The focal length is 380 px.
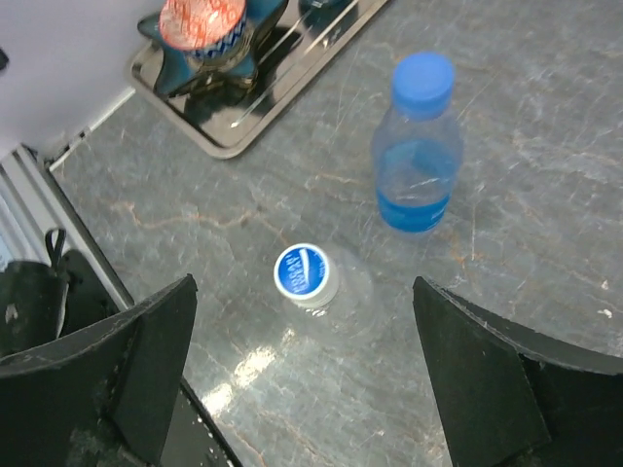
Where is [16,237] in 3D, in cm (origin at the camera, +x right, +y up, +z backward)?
(-39.8, -0.5, -51.0)

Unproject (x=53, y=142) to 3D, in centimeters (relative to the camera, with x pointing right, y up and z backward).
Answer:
(-39.3, 14.0, -57.7)

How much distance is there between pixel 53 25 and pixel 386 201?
1.621 ft

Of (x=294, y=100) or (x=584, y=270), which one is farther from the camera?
(x=294, y=100)

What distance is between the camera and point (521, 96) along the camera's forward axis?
41.8cm

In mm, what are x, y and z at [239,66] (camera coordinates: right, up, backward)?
(-86, 206, -466)

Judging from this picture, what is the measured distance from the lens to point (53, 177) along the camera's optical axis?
1.781 feet

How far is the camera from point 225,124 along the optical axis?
493mm

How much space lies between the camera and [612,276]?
1.144 ft

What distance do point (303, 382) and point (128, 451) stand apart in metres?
0.304

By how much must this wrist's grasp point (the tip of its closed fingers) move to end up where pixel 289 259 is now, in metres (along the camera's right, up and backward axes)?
(-0.008, 0.008, -0.046)

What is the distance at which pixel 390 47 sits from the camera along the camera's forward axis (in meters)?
0.474

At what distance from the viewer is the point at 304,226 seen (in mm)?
429

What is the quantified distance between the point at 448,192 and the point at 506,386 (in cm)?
23.2

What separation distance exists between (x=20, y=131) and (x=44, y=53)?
0.397 ft

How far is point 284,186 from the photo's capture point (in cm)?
44.9

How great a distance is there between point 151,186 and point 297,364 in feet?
0.959

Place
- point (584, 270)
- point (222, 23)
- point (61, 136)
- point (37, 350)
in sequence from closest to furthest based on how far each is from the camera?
point (37, 350) < point (584, 270) < point (222, 23) < point (61, 136)

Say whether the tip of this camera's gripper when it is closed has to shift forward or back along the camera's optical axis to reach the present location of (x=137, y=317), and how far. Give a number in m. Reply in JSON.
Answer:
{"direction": "back", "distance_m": 0.047}

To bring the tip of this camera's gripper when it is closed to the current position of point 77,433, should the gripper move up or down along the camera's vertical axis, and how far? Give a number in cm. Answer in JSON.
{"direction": "down", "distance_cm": 1.8}

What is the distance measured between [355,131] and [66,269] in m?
0.392

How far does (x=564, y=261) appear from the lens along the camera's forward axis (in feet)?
1.185

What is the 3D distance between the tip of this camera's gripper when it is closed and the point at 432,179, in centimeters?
15.9

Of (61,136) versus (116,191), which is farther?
(61,136)

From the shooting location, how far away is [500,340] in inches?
3.38

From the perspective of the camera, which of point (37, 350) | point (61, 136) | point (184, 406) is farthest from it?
point (61, 136)

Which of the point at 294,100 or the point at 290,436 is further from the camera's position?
the point at 294,100
